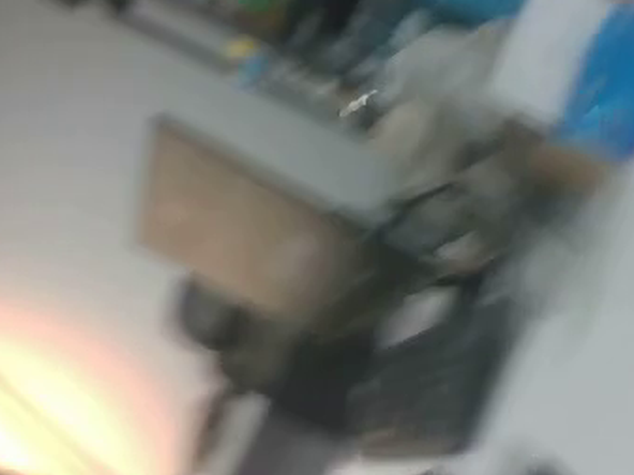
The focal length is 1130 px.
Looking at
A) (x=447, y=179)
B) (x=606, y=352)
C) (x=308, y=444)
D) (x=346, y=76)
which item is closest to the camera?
(x=606, y=352)

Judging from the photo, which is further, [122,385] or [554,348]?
[122,385]

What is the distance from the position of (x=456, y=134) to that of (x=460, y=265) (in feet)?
0.586

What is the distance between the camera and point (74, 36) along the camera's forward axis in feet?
10.313

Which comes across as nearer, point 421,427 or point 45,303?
point 421,427

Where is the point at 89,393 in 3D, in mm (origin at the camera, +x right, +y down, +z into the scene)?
(-648, 443, 3270)

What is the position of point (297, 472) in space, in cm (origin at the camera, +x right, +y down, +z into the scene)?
(-5.0, 59.8, 292.0)

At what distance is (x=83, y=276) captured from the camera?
3.214 meters

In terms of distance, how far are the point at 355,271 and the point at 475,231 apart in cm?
14.3

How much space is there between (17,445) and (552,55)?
102.75 inches

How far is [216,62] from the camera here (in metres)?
3.133

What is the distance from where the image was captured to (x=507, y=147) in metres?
1.193

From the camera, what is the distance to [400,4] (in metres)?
1.987

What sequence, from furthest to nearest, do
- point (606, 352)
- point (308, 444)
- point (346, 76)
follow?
point (308, 444)
point (346, 76)
point (606, 352)

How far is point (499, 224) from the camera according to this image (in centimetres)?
122.5

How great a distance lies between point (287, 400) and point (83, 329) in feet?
2.828

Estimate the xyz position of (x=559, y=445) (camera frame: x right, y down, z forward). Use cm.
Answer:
(19.3, 16.5, 90.4)

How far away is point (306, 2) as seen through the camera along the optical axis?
2.042 meters

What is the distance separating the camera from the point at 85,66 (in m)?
3.145

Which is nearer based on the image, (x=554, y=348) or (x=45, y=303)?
(x=554, y=348)

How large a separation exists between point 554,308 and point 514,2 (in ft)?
1.783

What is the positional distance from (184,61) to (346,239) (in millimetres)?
2055

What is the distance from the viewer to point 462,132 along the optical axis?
1252 mm
